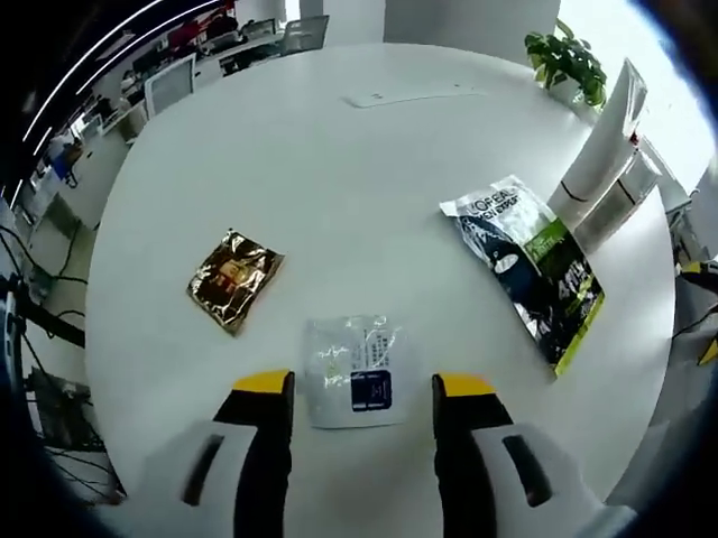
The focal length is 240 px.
The depth of pixel (x=434, y=233) is one hundred sixty-four millimetres.
The segment joining pixel (x=181, y=334) and pixel (x=215, y=148) has a length of two hundred thirty-five millimetres.
Checking pixel (x=181, y=334) against pixel (x=215, y=148), the farther from the camera turns out to be pixel (x=215, y=148).
Relative to the camera, pixel (x=324, y=185) sits at a depth of one hundred eighty-eight millimetres.
Between pixel (x=396, y=196) and pixel (x=475, y=335), the one more in the foreground is pixel (x=475, y=335).
Pixel (x=358, y=241) lies at roughly one hundred sixty-two millimetres from the camera.
A string stretched from pixel (x=434, y=233) to pixel (x=324, y=185) would measure ninety-eight millimetres.
